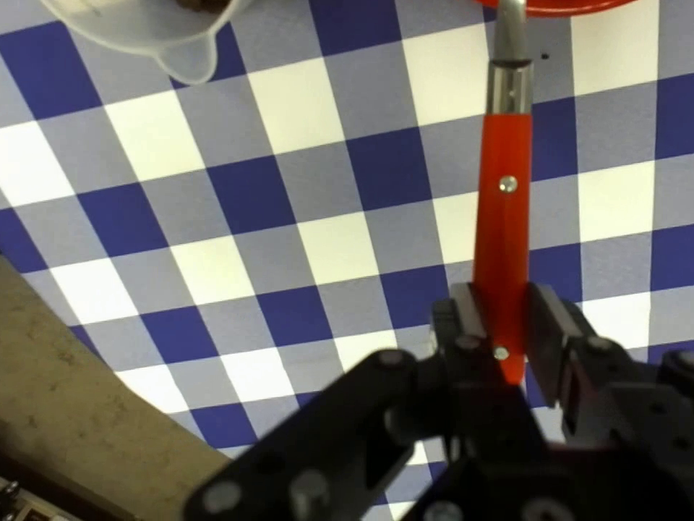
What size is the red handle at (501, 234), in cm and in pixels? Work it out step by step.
Real size ≈ 6.8 cm
Edges: (498, 345), (505, 115)
Size in the image = √((505 - 498)² + (345 - 115)²) = 230 px
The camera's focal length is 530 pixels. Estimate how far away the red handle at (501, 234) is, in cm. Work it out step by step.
Distance from the camera = focal length · real size / size in the image = 530 · 6.8 / 230 = 15.7 cm
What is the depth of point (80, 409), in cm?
136.6
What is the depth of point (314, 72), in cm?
27.1
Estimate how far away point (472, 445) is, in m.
0.089
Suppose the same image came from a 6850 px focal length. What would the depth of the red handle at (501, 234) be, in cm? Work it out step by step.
Distance from the camera = focal length · real size / size in the image = 6850 · 6.8 / 230 = 202.5 cm
